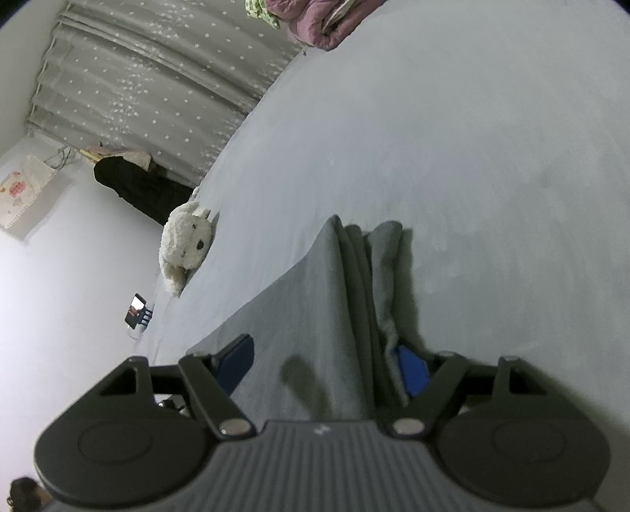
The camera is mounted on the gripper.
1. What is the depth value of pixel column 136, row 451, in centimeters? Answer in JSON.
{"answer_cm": 4.0}
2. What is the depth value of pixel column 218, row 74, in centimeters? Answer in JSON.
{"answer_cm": 188.9}
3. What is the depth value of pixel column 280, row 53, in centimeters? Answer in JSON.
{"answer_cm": 184.9}
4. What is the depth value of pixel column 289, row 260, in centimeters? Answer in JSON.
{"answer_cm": 28.6}
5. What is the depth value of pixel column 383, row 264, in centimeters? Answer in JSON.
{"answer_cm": 15.5}
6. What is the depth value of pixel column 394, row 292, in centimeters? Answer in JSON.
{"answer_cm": 15.3}
